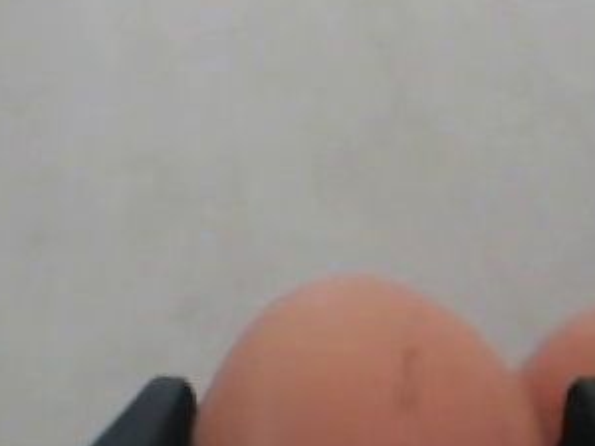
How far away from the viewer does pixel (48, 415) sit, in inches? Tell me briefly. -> The camera is separated from pixel (48, 415) by 9.6 inches.
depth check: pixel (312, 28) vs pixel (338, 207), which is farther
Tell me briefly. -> Of pixel (312, 28) and pixel (338, 207), the one with the larger depth is pixel (312, 28).
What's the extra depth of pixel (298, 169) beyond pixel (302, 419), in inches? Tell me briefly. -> Relative to the camera, pixel (298, 169) is deeper than pixel (302, 419) by 8.1 inches.
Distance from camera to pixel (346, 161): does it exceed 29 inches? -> No.
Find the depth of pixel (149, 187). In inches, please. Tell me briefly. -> The depth of pixel (149, 187) is 12.2 inches.
